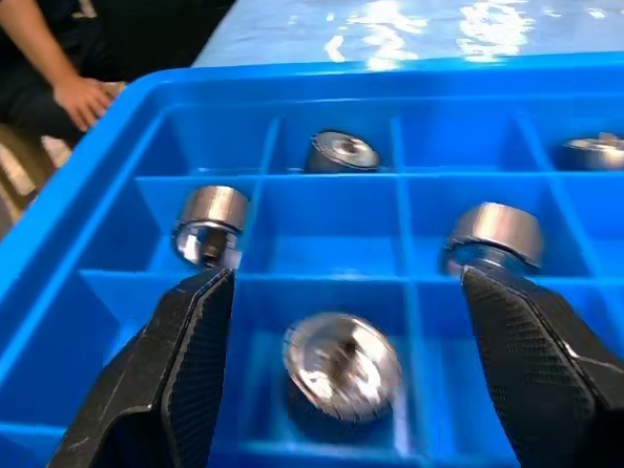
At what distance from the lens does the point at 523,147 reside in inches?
6.99

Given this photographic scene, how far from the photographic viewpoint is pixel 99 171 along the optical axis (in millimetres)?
153

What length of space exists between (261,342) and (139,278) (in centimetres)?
4.6

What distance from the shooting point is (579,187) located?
15.3 cm

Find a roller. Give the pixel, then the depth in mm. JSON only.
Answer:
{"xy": [342, 363], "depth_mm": 122}

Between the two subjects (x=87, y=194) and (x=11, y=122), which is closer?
(x=87, y=194)

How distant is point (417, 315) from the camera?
0.118m

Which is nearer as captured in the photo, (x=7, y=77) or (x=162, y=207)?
(x=162, y=207)

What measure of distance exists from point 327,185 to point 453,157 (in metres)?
0.073

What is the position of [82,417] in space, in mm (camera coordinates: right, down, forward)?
(-33, 27, 58)

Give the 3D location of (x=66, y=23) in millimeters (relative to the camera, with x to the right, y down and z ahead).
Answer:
(-541, -466, 891)

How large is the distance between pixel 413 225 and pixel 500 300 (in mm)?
85

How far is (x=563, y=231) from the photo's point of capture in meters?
0.143

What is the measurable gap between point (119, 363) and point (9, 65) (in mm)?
1053

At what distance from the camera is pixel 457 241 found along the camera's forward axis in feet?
0.470

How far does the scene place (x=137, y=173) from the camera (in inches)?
6.68

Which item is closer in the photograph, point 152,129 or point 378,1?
point 152,129

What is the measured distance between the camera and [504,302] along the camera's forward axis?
83 mm
